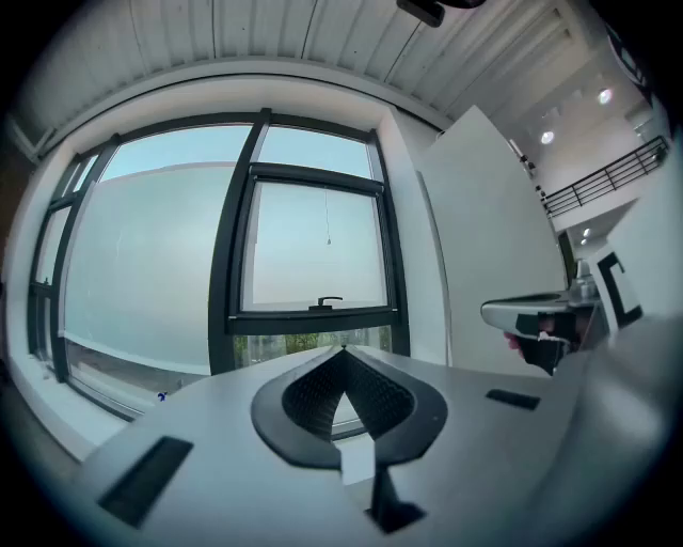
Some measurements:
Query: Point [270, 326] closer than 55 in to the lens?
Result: yes
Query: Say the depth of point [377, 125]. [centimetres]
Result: 112.1 cm
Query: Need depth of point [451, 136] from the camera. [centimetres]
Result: 50.4 cm
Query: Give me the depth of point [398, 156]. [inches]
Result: 35.4 in
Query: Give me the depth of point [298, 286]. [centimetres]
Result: 80.5 cm
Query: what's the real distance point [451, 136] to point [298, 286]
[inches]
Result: 40.4 in
